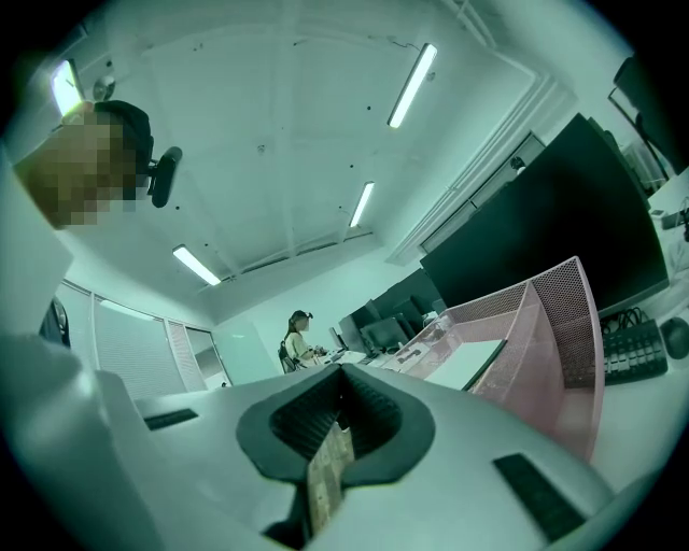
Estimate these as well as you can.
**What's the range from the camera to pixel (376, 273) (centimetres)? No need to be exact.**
The camera is 407 cm from pixel (376, 273).

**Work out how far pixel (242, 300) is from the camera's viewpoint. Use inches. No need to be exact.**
Close to 124 in.

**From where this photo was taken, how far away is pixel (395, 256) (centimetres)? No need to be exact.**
Its depth is about 434 cm.

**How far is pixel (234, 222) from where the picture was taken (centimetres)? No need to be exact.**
Roughly 238 cm.

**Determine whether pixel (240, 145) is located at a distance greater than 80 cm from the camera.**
yes

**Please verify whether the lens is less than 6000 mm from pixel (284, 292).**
yes

